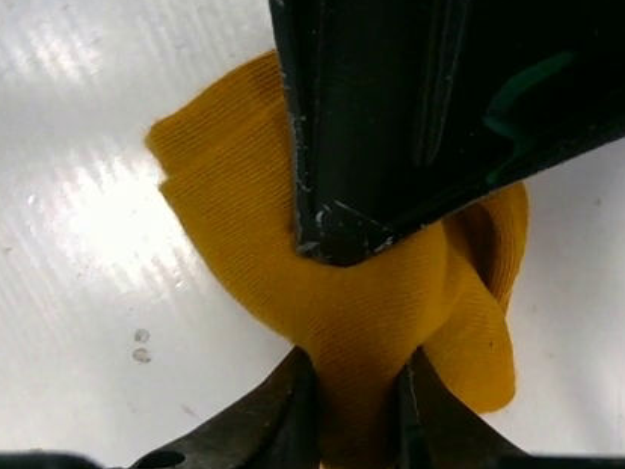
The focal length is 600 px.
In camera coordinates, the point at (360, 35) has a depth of 8.8 cm.
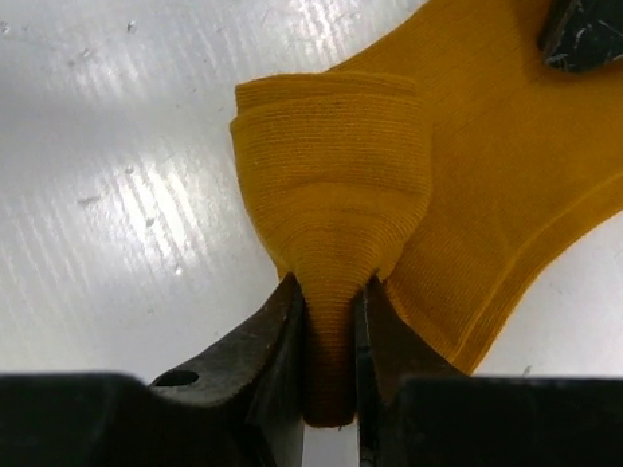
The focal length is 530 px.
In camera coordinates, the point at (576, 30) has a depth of 13.3 cm.
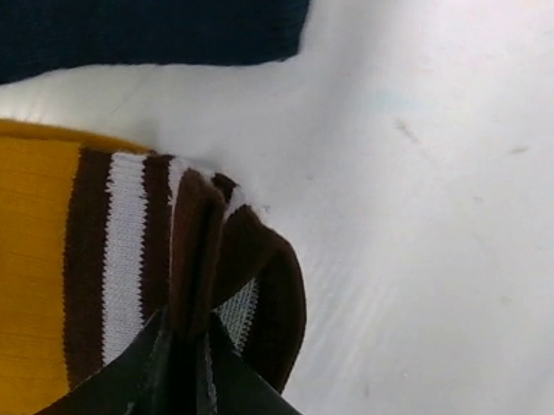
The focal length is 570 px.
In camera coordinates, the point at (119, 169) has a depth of 15.2 cm.
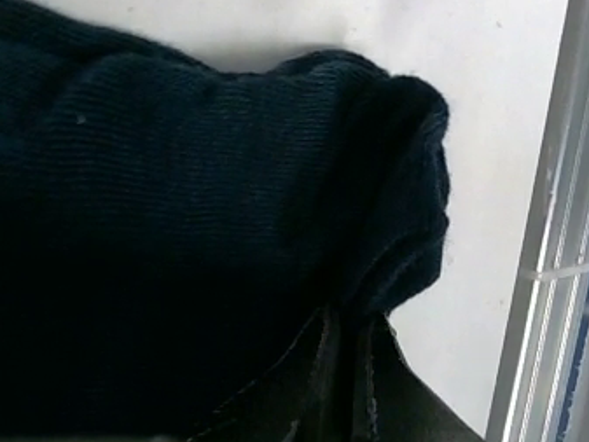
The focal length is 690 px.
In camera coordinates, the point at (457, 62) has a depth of 19.4 cm.
